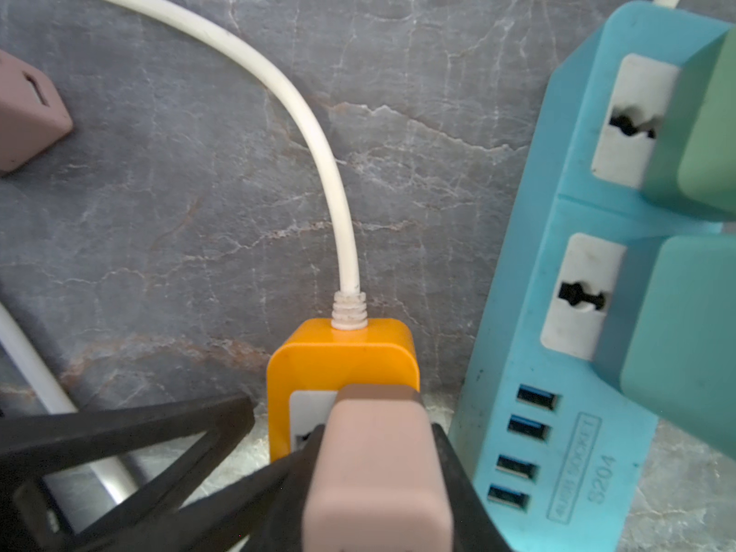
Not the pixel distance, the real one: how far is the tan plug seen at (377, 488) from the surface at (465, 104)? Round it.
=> 0.12 m.
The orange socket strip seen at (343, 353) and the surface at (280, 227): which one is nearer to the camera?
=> The orange socket strip seen at (343, 353).
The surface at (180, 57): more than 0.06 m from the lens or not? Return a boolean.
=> True
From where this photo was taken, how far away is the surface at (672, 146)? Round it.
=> 0.08 m.
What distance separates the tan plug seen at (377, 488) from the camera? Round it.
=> 0.05 m.
